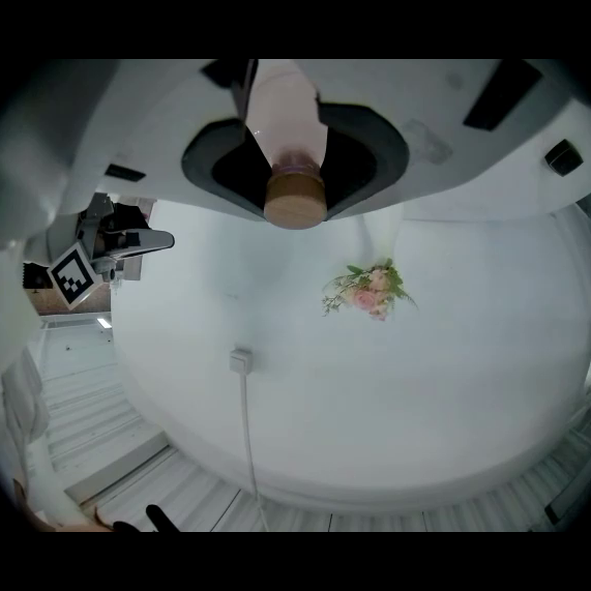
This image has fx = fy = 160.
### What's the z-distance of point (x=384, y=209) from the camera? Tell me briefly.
The image puts point (x=384, y=209) at a depth of 11.5 in.

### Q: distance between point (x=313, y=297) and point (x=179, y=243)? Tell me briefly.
Point (x=313, y=297) and point (x=179, y=243) sit about 30.3 in from each other.

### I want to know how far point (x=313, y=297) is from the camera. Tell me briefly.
The depth of point (x=313, y=297) is 20.6 in.

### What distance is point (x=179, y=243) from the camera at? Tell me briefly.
Point (x=179, y=243) appears at a camera distance of 28.3 in.

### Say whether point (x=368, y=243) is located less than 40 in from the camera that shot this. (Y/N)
Y

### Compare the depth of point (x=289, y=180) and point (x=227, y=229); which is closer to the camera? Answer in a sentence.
Comparing how far point (x=289, y=180) and point (x=227, y=229) are from the camera, the nearer is point (x=289, y=180).

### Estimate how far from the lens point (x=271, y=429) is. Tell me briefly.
Point (x=271, y=429) is at a depth of 22.6 in.

